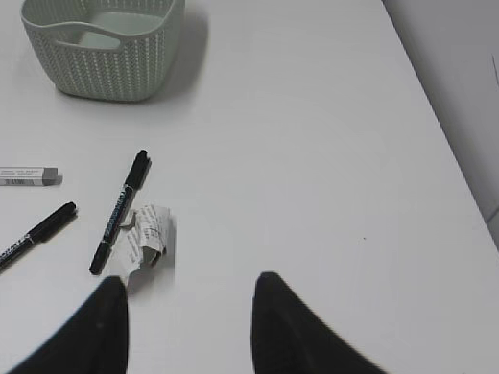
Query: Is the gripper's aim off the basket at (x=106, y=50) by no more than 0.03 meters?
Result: No
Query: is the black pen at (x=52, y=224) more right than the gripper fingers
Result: No
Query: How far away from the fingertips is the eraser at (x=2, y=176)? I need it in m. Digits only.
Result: 0.37
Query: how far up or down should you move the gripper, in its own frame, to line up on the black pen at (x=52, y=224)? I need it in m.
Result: 0.10 down
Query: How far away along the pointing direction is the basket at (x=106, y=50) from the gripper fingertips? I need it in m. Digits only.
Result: 0.37
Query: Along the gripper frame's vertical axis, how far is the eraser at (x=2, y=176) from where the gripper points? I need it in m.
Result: 0.08 down
